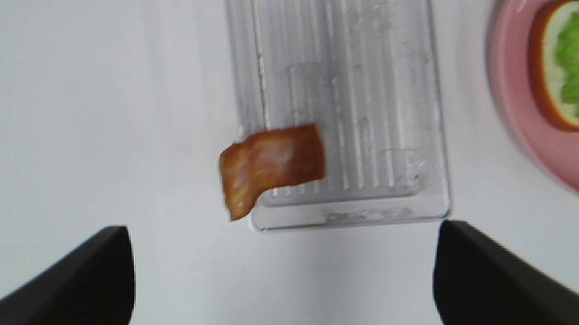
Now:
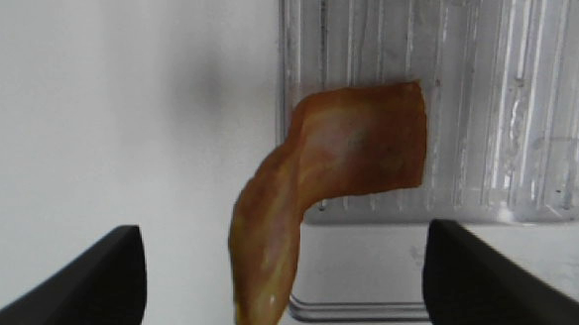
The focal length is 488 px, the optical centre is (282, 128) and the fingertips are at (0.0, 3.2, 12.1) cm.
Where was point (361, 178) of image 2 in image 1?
[292, 176]
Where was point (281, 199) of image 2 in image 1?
[241, 163]
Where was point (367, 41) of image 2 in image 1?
[286, 107]
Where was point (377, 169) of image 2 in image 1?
[300, 171]
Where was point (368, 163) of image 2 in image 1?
[295, 168]
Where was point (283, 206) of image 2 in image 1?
[243, 167]
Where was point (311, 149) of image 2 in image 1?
[262, 159]
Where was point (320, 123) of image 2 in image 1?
[266, 147]
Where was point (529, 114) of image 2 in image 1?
[374, 138]
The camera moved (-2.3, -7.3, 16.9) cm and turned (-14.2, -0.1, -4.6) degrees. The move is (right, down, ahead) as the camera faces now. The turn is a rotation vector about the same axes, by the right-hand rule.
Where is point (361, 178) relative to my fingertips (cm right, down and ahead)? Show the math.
In image 1: (292, 176)
Lens distortion: small
Without the rotation = (292, 176) rotated by (14.2, 0.1, 4.6) degrees = (294, 55)
Parallax in y = 55 - 178 = -123 px
Pixels from centre = 55 - 128 = -73 px
Depth = (focal length * move down - pixels from centre * move ahead) / parallax = (488 * (-7.3) - (-73) * 16.9) / (-123) = (-3562.4 - (-1233.7)) / (-123) = -2328.7 / (-123) = 18.9 cm
Right of the camera = (x - centre x) * depth / focal length = (361 - 282) * 18.9 / 488 = 3.1 cm
Down from the camera = (y - centre y) * depth / focal length = (178 - 128) * 18.9 / 488 = 1.9 cm
Offset = (right, down, depth) - fingertips = (3.1, 1.9, 18.9) - (0.0, 3.2, 12.1) = (3.1, -1.3, 6.8) cm
Between the fingers? no
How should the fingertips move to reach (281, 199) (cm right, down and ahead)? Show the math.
In image 1: (241, 163)
Lens distortion: small
Without the rotation = (241, 163) rotated by (14.2, 0.1, 4.6) degrees = (244, 38)
Parallax in y = 38 - 199 = -161 px
Pixels from centre = 38 - 128 = -90 px
Depth = (focal length * move down - pixels from centre * move ahead) / parallax = (488 * (-7.3) - (-90) * 16.9) / (-161) = (-3562.4 - (-1521)) / (-161) = -2041.4 / (-161) = 12.7 cm
Right of the camera = (x - centre x) * depth / focal length = (281 - 282) * 12.7 / 488 = 0.0 cm
Down from the camera = (y - centre y) * depth / focal length = (199 - 128) * 12.7 / 488 = 1.8 cm
Offset = (right, down, depth) - fingertips = (0.0, 1.8, 12.7) - (0.0, 3.2, 12.1) = (0.0, -1.4, 0.6) cm
Between the fingers? maybe
